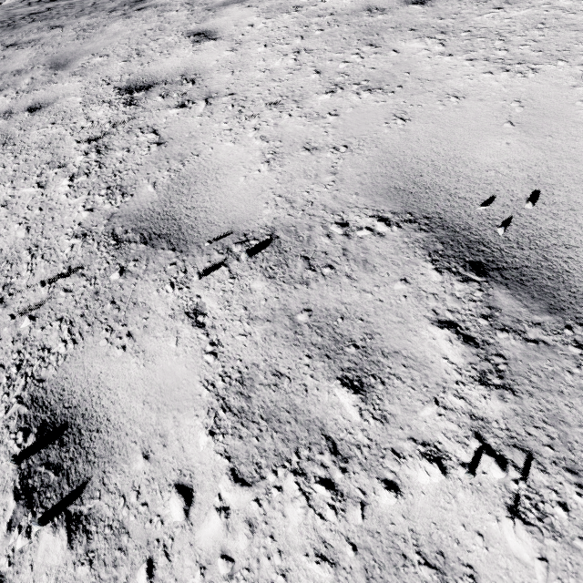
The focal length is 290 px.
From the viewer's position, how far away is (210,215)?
5.66ft

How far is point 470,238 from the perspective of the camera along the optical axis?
1288 mm

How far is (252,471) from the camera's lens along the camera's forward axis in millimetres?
1006

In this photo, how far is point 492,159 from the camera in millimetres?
1500

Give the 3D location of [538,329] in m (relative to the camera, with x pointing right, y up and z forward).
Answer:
(0.89, -0.14, 1.05)

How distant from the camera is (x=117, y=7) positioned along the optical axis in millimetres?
6609

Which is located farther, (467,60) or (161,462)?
(467,60)

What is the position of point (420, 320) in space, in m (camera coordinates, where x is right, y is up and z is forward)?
(0.51, -0.11, 1.14)

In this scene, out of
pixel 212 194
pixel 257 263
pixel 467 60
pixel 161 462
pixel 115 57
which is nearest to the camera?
pixel 161 462

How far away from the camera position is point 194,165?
6.65 ft

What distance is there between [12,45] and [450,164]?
8.96 metres

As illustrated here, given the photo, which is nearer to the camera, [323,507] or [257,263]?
[323,507]

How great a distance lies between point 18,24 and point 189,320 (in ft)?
45.3

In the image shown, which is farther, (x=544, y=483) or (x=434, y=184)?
(x=434, y=184)

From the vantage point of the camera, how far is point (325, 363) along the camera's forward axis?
1137 mm

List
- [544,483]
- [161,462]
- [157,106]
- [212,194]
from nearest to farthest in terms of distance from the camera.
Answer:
[544,483], [161,462], [212,194], [157,106]

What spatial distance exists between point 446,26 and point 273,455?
3.21 m

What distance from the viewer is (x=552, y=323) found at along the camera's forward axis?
41.3 inches

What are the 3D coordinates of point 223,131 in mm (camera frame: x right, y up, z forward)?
(-505, 1189, 2168)

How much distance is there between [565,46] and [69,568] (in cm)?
366

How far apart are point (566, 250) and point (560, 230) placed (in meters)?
0.11

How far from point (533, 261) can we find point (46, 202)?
305cm

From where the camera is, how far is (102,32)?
4.95 m
